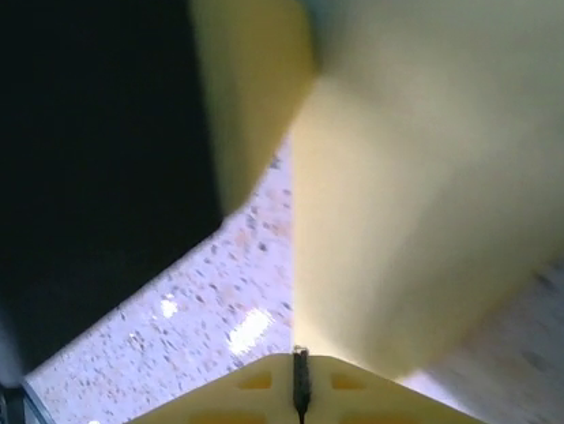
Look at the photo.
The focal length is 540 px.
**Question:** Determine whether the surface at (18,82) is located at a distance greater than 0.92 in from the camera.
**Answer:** yep

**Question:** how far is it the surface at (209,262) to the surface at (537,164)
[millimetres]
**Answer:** 89 mm

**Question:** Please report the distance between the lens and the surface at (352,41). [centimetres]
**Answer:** 9.2 cm

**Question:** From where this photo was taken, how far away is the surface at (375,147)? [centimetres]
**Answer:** 9.4 cm

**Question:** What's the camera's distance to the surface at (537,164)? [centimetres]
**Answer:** 7.5 cm

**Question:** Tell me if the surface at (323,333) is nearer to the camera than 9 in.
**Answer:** yep

